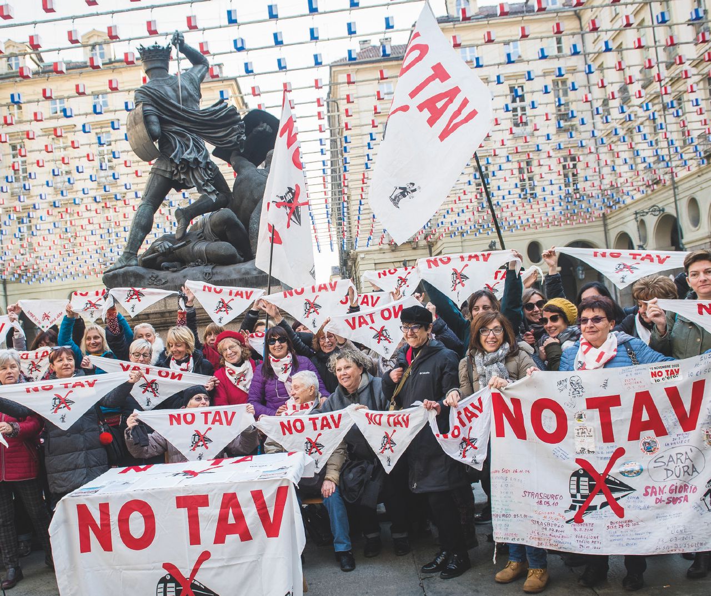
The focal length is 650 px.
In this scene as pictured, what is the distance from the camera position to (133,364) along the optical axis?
4.98 m

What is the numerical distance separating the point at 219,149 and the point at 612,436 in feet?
21.6

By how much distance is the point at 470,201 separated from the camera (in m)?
24.0

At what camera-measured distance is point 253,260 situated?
7934mm

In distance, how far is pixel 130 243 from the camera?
26.2 feet

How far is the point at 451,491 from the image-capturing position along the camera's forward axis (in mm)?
4328

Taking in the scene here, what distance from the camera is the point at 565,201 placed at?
90.0 feet

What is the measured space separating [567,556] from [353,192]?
33812 mm

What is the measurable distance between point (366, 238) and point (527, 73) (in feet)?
75.5

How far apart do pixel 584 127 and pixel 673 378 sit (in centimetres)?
3052

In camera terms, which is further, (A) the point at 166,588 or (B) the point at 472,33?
(B) the point at 472,33

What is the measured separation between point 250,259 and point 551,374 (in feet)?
16.4

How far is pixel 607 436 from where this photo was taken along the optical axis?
3.74 m

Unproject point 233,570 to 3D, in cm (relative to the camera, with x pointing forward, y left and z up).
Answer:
(351, 66, -148)

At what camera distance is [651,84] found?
27.2 meters

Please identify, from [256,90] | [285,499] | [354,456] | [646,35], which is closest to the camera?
[285,499]

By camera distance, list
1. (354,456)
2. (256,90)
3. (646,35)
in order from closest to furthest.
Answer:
(354,456)
(256,90)
(646,35)

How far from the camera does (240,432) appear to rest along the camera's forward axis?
4.62 metres

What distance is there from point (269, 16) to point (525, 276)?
7.32 metres

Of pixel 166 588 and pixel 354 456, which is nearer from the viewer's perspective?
pixel 166 588

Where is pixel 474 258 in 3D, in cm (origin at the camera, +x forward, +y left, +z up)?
(618, -114, 38)

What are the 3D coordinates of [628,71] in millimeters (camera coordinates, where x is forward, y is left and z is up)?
(28641, -12096, 10016)

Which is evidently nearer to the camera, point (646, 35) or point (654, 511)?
point (654, 511)
